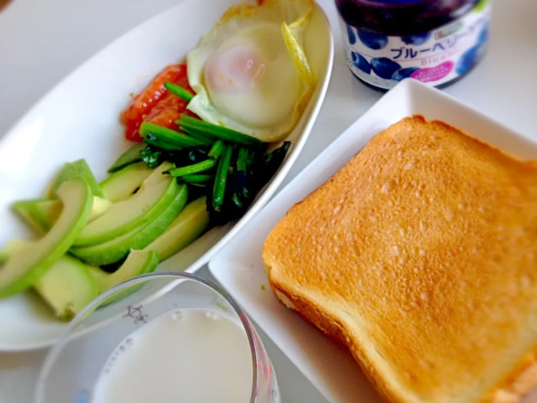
What's the depth of the avocado slice at (x=133, y=236) in this frame? I need it in centimeters. A rough figure will do.
Answer: Relative to the camera, the avocado slice at (x=133, y=236) sits at a depth of 39 centimeters.
Can you tell how far the cooked tomato slice at (x=154, y=101) is from the camera? I need it in centimeters. A rough figure will do.
Answer: The cooked tomato slice at (x=154, y=101) sits 45 centimeters from the camera.
